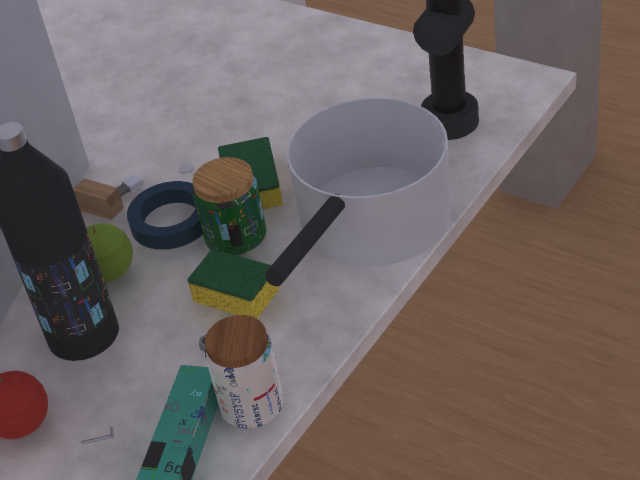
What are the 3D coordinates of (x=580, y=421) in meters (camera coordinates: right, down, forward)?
(0.528, 0.368, 2.442)

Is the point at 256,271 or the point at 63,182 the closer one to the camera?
the point at 63,182

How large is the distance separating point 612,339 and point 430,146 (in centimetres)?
119.4

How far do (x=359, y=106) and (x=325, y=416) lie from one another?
111.0cm

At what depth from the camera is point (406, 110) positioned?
61.10 inches

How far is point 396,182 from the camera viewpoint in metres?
1.602

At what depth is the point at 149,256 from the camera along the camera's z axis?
5.116 feet

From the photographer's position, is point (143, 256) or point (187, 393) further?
point (143, 256)

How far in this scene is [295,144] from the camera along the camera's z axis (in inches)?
60.14

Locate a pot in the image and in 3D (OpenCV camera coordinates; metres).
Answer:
(367, 166), at (0.064, -0.099, 1.630)

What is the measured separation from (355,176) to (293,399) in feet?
1.269

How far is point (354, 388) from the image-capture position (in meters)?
2.580

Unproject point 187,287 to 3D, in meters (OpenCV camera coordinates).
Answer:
(-0.166, 0.059, 1.507)

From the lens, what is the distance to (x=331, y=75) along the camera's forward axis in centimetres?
181.2

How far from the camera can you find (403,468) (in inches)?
94.88

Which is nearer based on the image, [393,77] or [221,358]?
[221,358]

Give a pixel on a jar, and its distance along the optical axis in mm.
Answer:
(229, 205), 1480 mm

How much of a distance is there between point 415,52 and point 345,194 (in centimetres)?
34.3

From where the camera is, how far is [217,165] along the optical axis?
4.961 feet
